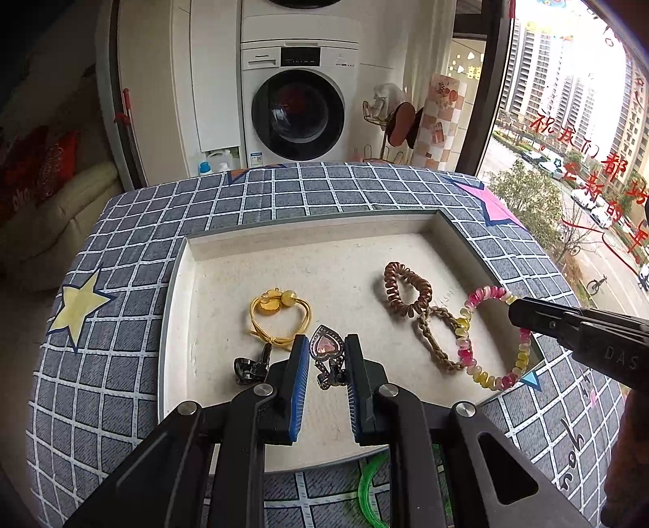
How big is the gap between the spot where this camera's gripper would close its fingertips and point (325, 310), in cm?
7.9

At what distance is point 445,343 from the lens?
19.2 cm

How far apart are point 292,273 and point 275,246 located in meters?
0.04

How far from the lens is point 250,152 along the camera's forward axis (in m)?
1.22

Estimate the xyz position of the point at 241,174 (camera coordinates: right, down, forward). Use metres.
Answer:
(-0.142, -0.170, 0.372)

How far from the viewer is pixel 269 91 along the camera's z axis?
0.95 meters

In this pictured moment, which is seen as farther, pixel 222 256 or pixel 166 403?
pixel 222 256

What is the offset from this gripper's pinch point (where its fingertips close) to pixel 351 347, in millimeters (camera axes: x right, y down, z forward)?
(11, -4, -24)

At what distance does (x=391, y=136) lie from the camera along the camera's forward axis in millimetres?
1054

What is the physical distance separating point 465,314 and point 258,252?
199 mm

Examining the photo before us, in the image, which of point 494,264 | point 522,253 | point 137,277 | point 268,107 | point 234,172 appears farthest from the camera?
point 268,107

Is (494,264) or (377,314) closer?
(377,314)

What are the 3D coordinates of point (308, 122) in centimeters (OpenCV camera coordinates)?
(-9.2, -75.2, 104.8)

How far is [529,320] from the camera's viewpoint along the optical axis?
0.404 ft

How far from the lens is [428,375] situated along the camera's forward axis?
0.568 feet

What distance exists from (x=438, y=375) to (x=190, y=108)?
1.41 meters

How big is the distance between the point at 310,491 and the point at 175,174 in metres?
1.19

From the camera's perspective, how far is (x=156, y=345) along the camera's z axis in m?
0.18

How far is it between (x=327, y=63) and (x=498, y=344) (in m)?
1.34

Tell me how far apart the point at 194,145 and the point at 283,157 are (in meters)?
0.49

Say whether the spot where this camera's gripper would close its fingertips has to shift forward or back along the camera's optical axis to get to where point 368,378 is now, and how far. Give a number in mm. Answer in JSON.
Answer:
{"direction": "back", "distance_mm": 43}

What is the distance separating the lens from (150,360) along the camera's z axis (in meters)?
0.17

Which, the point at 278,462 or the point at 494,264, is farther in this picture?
the point at 494,264

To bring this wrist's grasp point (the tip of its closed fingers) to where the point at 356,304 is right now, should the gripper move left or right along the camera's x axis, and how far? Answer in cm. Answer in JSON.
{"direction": "right", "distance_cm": 2.6}

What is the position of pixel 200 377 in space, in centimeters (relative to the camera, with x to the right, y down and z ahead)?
(-9.7, 7.6, 16.2)

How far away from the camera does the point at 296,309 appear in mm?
207

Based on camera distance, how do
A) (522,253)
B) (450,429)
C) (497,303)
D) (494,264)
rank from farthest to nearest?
(522,253)
(494,264)
(497,303)
(450,429)
